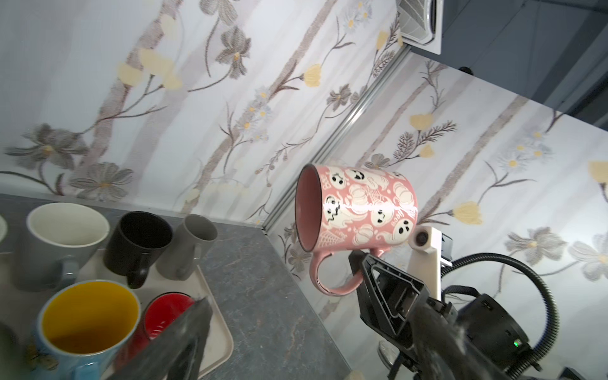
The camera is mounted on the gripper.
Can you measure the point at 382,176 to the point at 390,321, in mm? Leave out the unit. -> 138
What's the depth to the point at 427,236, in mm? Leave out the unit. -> 277
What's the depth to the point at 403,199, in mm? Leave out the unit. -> 213
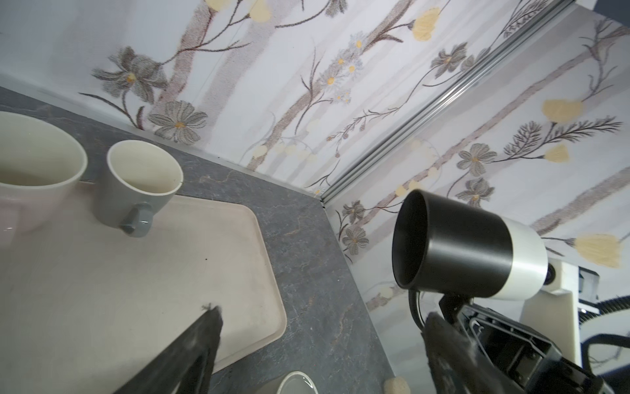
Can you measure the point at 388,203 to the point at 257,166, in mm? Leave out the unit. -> 467
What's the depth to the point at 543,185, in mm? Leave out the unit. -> 583
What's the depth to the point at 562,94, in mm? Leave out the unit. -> 598
